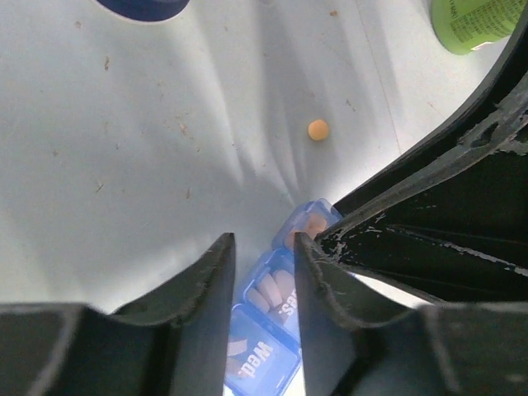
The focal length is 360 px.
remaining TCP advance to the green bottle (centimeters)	14.8
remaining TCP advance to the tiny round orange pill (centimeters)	6.6
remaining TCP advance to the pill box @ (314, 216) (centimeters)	2.0
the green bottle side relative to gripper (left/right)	right
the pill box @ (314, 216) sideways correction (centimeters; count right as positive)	2.4
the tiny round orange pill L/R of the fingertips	right
